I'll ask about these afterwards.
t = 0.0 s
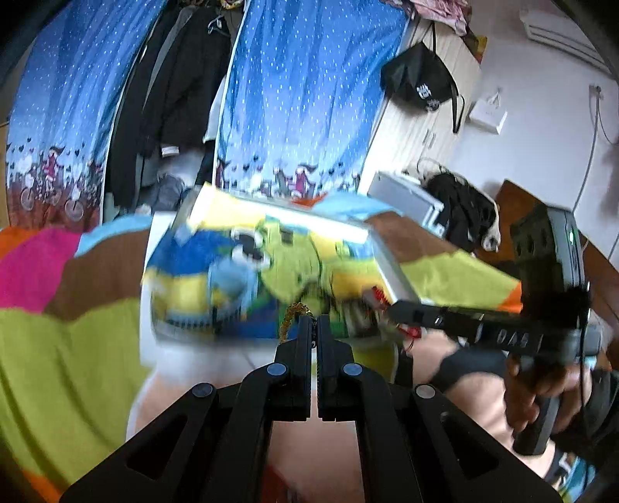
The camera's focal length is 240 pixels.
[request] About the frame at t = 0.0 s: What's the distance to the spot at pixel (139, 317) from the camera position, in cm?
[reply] Roughly 18.9 cm.
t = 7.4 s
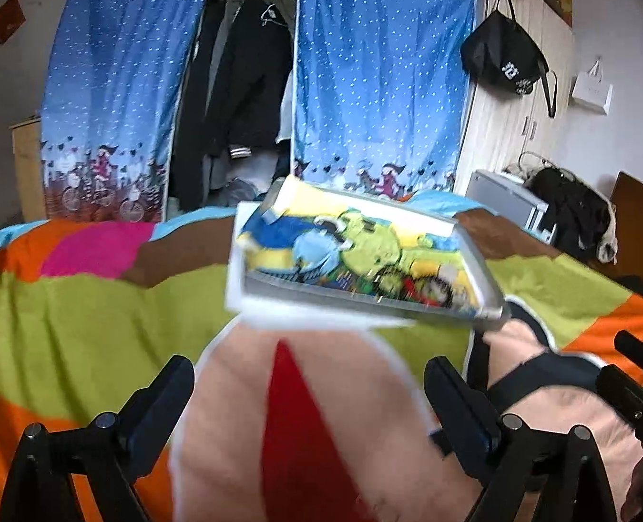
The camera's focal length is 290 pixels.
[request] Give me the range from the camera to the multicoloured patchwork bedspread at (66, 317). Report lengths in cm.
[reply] Roughly 25.7 cm.
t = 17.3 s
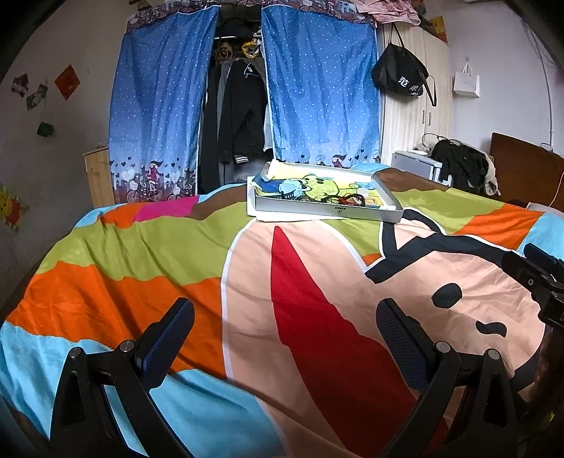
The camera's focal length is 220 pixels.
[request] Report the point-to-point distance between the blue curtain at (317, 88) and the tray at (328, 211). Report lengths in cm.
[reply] Roughly 91.7 cm.
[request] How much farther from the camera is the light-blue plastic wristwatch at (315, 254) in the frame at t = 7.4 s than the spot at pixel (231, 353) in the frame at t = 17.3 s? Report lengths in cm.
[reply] 10.1 cm.
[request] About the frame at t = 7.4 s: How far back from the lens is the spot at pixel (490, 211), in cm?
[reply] Roughly 63.0 cm.
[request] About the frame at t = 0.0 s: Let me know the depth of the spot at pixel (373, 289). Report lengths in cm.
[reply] Roughly 28.4 cm.
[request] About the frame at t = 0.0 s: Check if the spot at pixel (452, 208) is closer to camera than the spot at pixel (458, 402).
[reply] No.
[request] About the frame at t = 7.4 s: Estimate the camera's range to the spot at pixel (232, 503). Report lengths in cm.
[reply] Roughly 17.6 cm.
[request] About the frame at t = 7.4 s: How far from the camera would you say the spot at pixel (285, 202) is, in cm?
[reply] Roughly 45.9 cm.
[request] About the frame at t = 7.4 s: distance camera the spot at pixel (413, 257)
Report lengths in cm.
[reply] Roughly 43.6 cm.
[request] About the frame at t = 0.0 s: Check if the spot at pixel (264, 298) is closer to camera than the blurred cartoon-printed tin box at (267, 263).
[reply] Yes.
